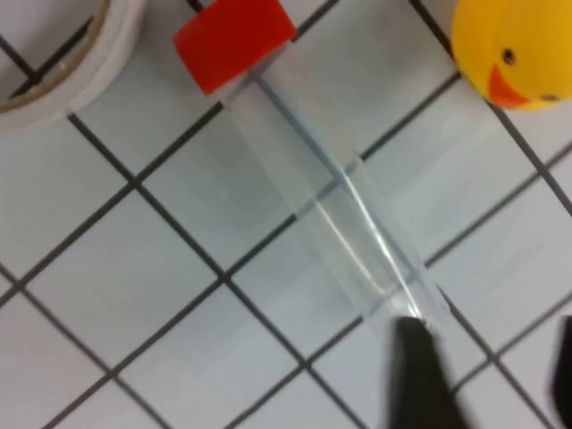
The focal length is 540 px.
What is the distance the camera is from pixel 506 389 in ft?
0.595

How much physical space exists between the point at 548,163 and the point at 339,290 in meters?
0.075

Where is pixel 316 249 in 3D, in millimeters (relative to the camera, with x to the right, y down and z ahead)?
(9, 10, 170)

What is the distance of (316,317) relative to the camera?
0.569 ft

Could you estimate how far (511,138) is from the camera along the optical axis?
0.166 m

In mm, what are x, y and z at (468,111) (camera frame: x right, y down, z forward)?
(54, -32, 164)

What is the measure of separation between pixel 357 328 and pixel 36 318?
10.0 centimetres

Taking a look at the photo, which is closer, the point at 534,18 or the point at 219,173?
the point at 534,18

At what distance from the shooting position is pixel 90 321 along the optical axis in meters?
0.170

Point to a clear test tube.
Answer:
(331,197)

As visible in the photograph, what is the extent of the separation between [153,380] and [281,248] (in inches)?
2.31

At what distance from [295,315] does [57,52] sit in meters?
0.104

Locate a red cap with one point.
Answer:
(235, 40)

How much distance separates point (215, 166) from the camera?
0.164 meters

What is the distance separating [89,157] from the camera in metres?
0.162

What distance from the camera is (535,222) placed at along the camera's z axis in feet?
0.560

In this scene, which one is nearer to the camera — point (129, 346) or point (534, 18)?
point (534, 18)

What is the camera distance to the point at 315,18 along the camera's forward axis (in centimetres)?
15.7
